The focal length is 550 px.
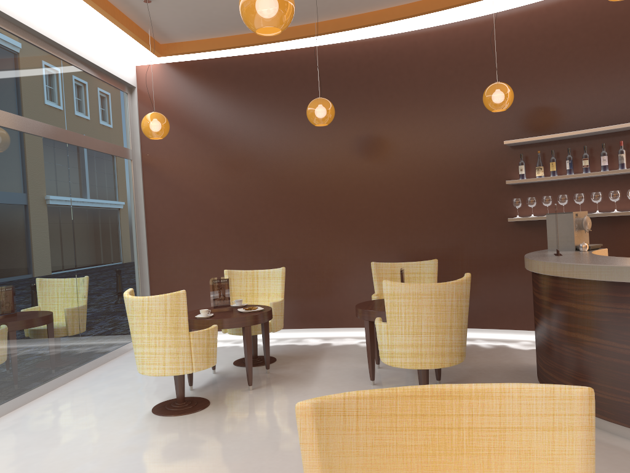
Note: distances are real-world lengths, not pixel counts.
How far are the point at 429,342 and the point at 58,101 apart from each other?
14.8 ft

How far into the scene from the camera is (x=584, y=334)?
3631 mm

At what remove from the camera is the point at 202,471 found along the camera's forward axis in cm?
332

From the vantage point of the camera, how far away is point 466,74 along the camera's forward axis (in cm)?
653

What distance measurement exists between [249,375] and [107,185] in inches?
127

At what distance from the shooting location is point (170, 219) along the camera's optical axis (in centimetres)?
750

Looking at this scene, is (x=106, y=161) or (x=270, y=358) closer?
(x=270, y=358)

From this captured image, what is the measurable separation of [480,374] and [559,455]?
12.7ft

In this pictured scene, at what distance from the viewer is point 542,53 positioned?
608 cm

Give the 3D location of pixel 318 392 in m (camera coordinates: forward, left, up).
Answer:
(4.76, -0.03, -1.36)

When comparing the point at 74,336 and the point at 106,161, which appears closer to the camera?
the point at 74,336

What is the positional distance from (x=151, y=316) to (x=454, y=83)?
4.52 metres

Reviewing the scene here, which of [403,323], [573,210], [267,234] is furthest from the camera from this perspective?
[267,234]

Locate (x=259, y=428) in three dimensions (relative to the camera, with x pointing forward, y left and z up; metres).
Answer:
(3.99, 0.40, -1.40)

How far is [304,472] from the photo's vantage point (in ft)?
4.35

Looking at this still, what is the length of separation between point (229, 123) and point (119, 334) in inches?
121

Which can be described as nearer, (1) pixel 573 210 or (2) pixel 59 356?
(2) pixel 59 356

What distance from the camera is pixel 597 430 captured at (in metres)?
3.59

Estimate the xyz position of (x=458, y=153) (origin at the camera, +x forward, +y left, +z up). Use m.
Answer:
(6.61, -1.73, 1.01)

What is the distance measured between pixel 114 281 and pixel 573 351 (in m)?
5.20

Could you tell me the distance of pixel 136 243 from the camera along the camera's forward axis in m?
7.42

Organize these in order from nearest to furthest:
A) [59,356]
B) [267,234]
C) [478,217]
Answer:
1. [59,356]
2. [478,217]
3. [267,234]

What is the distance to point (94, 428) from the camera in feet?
13.7
